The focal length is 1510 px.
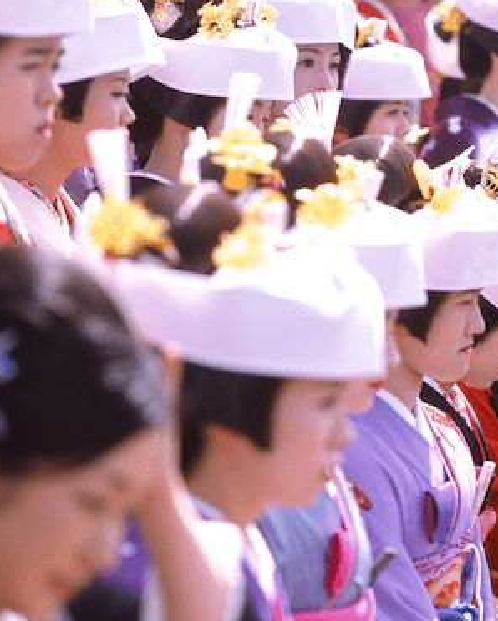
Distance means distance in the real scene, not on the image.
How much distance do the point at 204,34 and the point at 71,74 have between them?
0.72 metres

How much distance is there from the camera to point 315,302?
1884 millimetres

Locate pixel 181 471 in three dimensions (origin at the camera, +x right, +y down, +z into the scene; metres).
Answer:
(-0.09, 0.22, 2.02)

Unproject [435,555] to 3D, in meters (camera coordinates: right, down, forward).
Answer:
(0.37, 0.49, 2.99)

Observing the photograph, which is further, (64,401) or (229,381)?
(229,381)

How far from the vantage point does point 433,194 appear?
325 cm

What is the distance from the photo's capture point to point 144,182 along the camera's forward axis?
2.62 m

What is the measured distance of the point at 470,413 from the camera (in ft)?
11.4

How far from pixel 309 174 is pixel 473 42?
2956 mm

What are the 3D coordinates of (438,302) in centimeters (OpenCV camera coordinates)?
(38, -1, 301)

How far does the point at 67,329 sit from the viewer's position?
4.83 ft

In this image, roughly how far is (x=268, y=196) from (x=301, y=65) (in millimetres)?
1905

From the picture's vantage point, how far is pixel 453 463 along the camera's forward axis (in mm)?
3057

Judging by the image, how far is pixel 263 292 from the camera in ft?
6.08

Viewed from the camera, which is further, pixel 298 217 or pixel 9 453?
pixel 298 217

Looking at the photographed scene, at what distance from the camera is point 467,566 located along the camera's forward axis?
315cm

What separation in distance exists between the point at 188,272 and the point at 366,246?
2.06 ft

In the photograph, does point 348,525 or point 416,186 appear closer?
point 348,525

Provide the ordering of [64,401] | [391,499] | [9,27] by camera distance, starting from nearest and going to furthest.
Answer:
[64,401], [9,27], [391,499]

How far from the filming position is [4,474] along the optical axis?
1464mm

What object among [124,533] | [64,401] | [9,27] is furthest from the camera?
[9,27]

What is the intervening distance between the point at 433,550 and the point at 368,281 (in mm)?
1073

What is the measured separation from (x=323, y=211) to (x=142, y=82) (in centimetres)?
122
